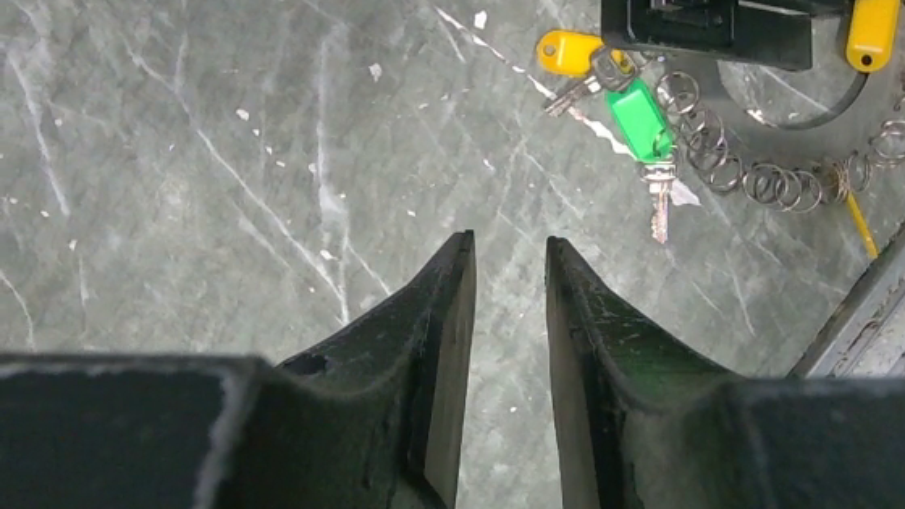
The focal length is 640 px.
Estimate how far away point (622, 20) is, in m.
0.20
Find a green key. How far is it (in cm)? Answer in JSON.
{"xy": [634, 107], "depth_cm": 33.1}
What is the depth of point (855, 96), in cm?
34.5
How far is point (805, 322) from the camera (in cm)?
35.4
